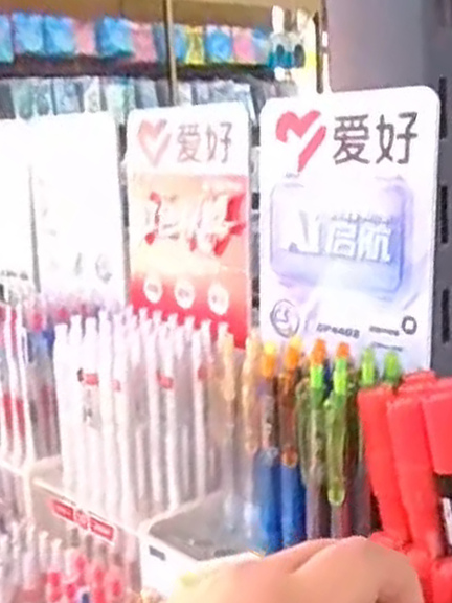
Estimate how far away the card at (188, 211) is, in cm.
48.3
